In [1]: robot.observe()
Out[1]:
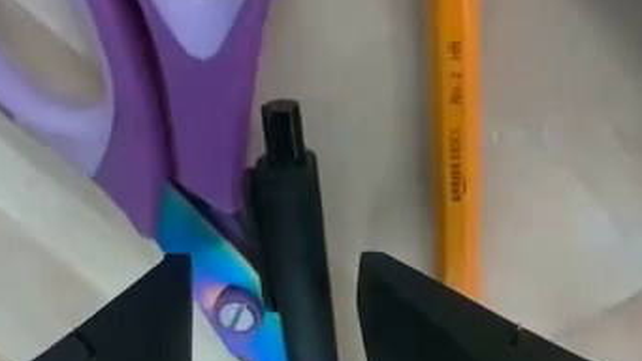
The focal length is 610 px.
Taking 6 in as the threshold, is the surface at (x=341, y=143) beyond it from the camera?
No.
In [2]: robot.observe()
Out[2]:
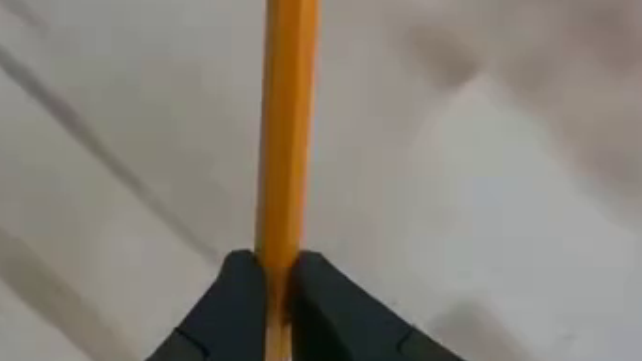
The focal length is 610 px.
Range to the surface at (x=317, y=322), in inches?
Roughly 3.2 in.
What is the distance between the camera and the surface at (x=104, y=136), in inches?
The depth is 6.1 in.
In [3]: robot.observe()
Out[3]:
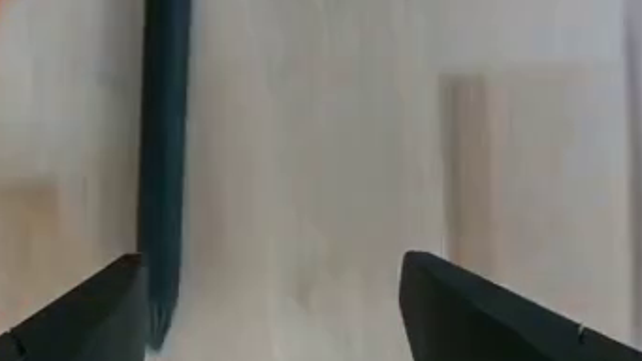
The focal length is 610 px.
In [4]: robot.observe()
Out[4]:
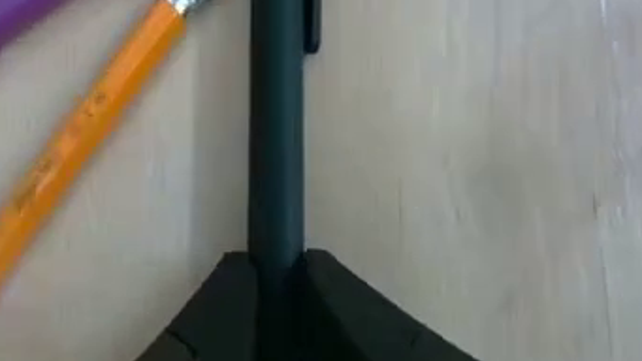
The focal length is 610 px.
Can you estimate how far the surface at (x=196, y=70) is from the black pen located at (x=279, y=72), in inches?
Around 0.6 in, point to point.
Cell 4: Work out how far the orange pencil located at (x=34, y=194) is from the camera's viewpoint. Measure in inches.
3.5 in or so.
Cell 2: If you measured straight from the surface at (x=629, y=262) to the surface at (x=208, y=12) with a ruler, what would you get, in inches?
Roughly 5.3 in.
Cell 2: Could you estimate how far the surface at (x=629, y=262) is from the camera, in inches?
That's 7.3 in.
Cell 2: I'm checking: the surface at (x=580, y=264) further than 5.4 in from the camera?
Yes.
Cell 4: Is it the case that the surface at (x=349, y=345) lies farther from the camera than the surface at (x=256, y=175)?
No.
